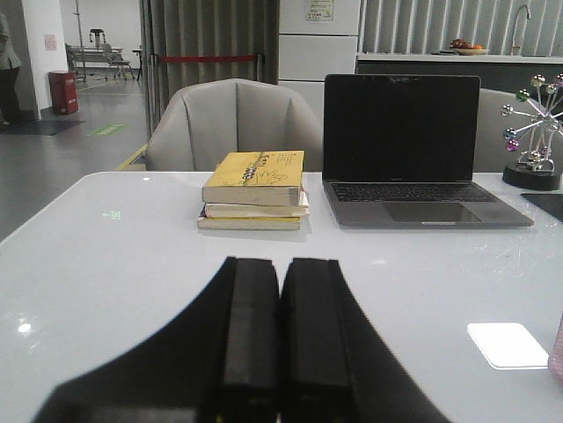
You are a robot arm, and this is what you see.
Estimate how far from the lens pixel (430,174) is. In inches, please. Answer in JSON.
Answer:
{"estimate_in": 33.7}
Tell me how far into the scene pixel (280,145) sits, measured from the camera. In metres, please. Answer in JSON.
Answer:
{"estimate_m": 1.191}
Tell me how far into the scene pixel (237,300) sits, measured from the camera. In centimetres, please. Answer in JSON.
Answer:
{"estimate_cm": 9.6}
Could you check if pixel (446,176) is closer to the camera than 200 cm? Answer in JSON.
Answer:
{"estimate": true}
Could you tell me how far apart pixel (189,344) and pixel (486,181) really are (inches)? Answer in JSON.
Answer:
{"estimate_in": 36.8}
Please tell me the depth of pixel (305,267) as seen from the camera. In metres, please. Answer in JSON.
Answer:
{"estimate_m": 0.110}
